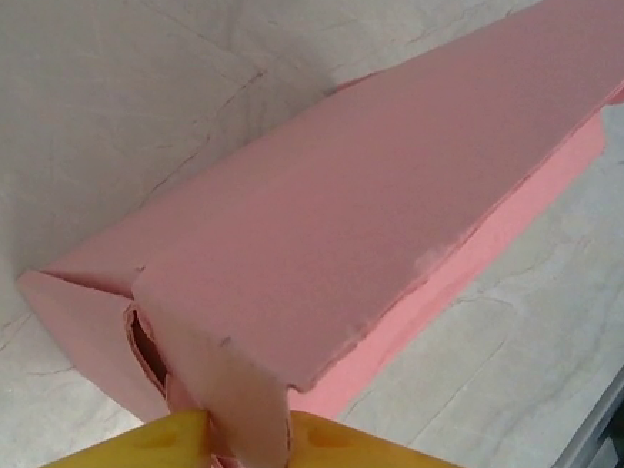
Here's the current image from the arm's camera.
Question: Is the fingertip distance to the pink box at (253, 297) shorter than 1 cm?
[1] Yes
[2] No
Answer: [2]

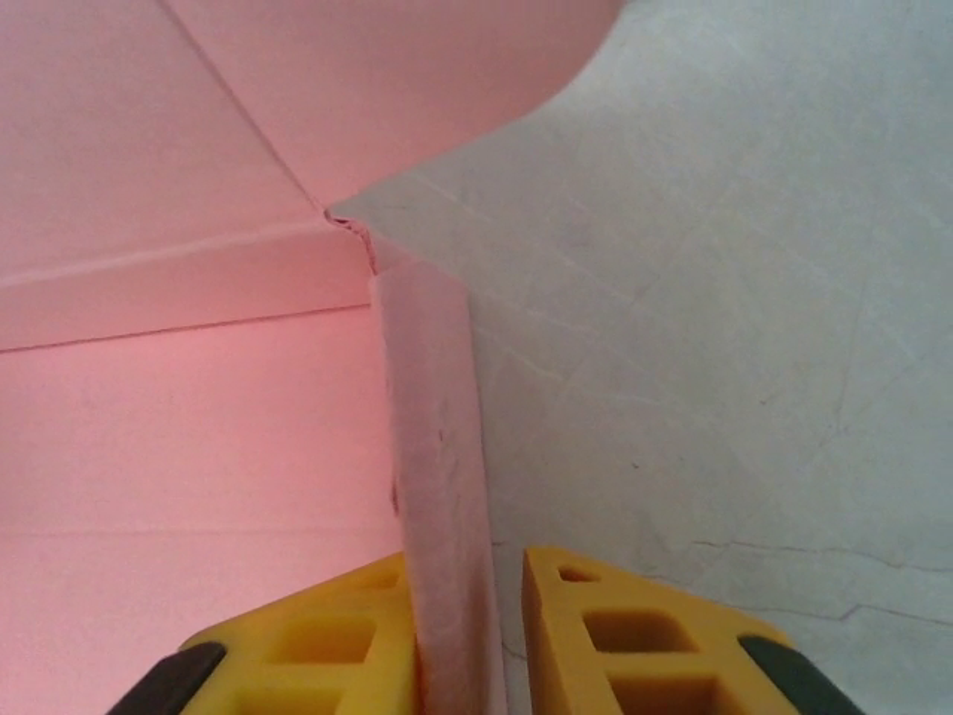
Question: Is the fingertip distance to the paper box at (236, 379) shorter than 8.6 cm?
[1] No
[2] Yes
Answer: [2]

